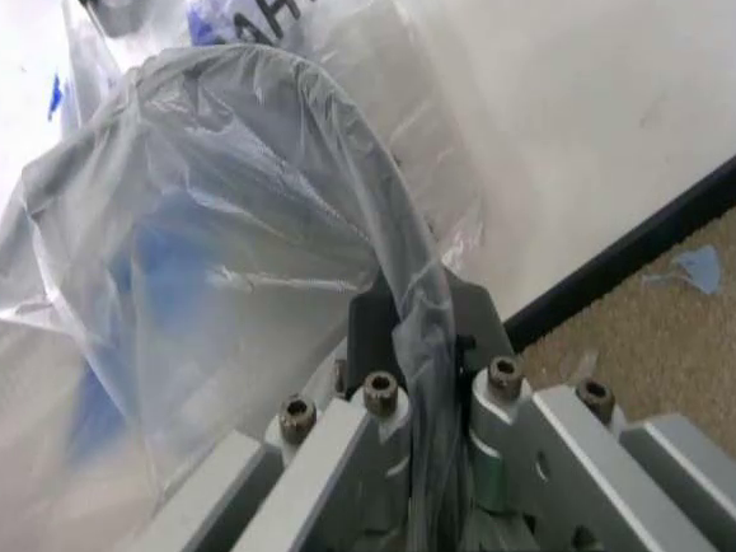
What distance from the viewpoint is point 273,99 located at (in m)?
0.137

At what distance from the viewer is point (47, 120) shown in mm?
373

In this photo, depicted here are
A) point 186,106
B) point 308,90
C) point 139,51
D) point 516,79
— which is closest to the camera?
point 308,90

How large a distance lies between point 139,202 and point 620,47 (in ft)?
1.428

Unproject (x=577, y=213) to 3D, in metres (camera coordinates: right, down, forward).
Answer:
(0.247, -0.055, 0.484)

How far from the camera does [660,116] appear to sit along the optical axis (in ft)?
1.435

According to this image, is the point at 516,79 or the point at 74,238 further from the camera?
the point at 516,79

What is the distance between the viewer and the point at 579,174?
0.460 metres

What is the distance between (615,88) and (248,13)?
1.176ft

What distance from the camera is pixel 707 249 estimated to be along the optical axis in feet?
1.590

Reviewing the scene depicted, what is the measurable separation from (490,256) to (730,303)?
0.257 m

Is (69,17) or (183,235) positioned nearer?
(183,235)

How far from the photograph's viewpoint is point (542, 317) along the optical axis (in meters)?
0.551

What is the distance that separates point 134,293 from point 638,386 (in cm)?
51.1

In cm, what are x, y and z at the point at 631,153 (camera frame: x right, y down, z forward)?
(29.1, -10.2, 45.4)

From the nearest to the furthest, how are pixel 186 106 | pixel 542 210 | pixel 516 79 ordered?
pixel 186 106, pixel 516 79, pixel 542 210

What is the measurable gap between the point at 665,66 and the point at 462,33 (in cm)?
21.6

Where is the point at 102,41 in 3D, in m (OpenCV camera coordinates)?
(-0.214, -0.141, 0.326)

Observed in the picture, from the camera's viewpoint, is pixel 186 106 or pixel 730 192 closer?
pixel 186 106

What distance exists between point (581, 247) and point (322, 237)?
0.454 meters

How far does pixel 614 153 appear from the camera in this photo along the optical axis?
45.2 centimetres

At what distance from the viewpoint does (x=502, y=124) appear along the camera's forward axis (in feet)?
1.382

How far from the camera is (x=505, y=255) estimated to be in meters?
0.499
